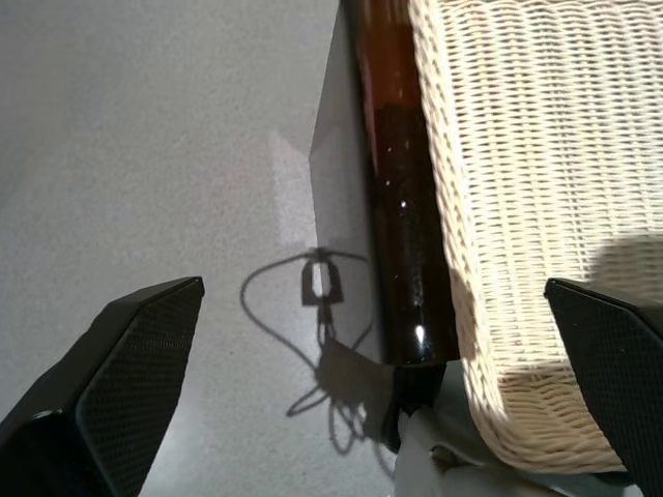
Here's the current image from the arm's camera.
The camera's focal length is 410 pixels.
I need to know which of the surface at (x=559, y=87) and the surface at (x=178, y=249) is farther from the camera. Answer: The surface at (x=178, y=249).
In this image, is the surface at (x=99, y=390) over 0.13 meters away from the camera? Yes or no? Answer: No.
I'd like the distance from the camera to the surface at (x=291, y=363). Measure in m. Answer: 0.609 meters.
